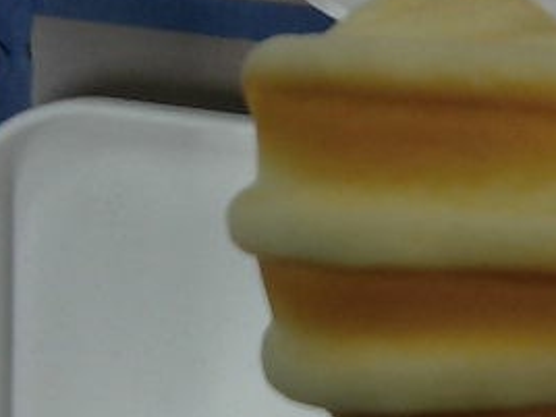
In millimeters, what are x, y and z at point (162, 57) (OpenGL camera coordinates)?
(-27, 36, -233)

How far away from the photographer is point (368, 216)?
111 millimetres

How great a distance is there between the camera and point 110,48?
0.765 ft

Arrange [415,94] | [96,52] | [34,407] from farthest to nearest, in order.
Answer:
1. [34,407]
2. [96,52]
3. [415,94]

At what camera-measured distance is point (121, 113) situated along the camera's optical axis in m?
0.23

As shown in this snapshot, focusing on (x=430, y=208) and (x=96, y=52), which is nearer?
(x=430, y=208)

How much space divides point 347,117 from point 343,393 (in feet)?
0.11

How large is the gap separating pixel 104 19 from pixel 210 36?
2.5 centimetres

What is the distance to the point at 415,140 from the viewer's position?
111 millimetres

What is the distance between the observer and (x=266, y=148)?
0.394 ft

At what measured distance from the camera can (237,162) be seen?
9.43 inches

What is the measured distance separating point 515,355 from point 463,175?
0.02 m

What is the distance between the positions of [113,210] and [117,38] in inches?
1.72

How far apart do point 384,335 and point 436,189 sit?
0.02 meters

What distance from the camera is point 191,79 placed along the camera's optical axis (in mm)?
235

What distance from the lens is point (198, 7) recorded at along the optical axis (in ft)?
0.75

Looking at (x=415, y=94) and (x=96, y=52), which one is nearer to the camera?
(x=415, y=94)

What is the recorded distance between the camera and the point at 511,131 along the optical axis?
0.11 meters

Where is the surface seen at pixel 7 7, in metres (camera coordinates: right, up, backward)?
(-0.063, 0.048, -0.231)

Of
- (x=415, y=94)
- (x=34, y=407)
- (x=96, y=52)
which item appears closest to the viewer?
(x=415, y=94)

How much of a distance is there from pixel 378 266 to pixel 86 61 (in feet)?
0.47

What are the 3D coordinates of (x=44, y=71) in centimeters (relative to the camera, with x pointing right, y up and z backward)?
(-5.6, 3.3, -23.7)
